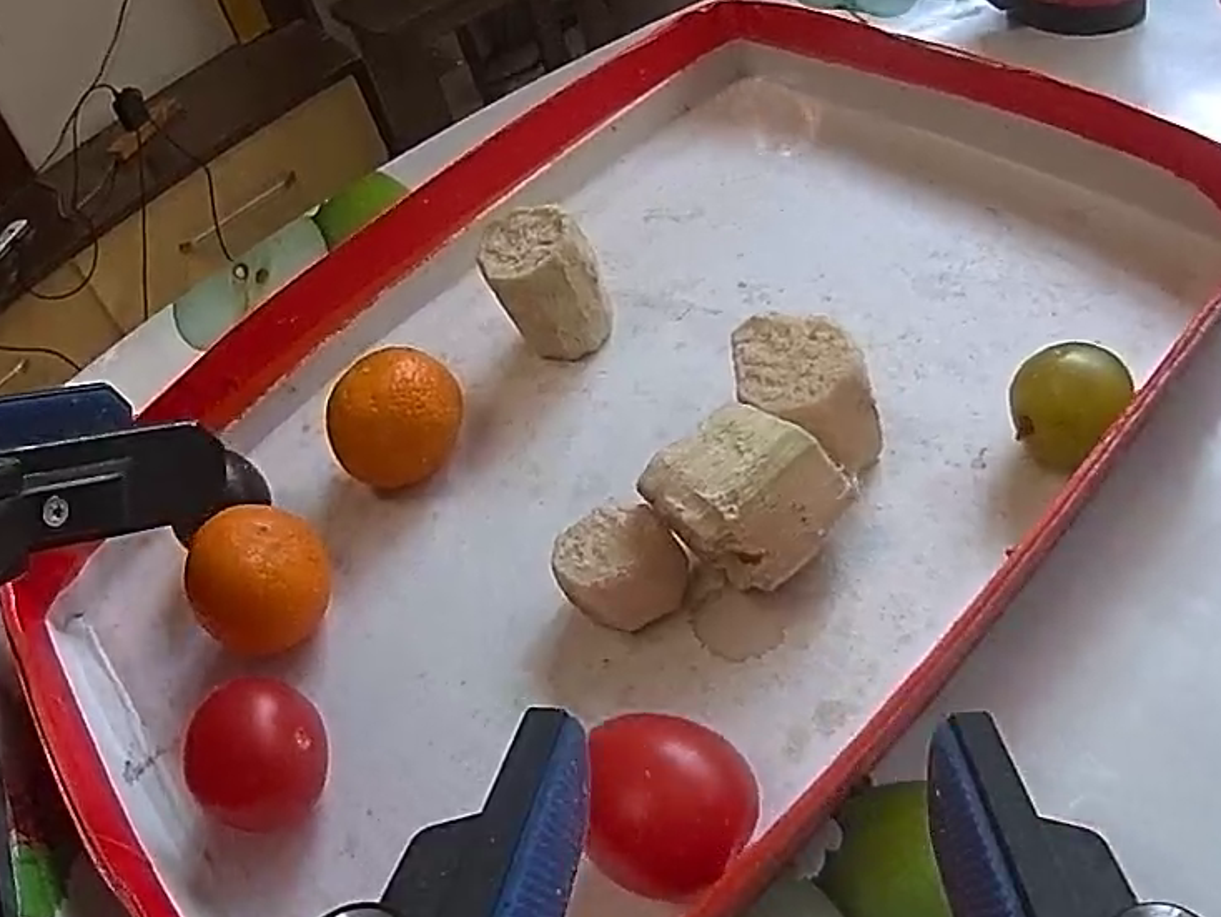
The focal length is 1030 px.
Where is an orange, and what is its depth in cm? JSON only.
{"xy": [395, 413], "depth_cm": 23.3}
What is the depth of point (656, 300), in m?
0.28
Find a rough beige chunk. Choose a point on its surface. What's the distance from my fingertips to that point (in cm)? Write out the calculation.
Where the fingertips would meet: pixel (758, 756), depth ≈ 12.9 cm
Rough beige chunk: pixel (746, 488), depth ≈ 19.1 cm
Forward = object depth - fingertip depth = 19.1 - 12.9 = 6.2 cm
Right of the fingertips ≈ -0.2 cm
Down from the fingertips ≈ -3.4 cm
Straight-line distance = sqrt(forward^2 + right^2 + down^2) = sqrt(6.2^2 + (-0.2)^2 + (-3.4)^2) = 7.1 cm
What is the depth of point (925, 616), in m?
0.20
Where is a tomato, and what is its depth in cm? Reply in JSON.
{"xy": [672, 811], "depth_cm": 16.1}
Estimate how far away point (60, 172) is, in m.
1.60
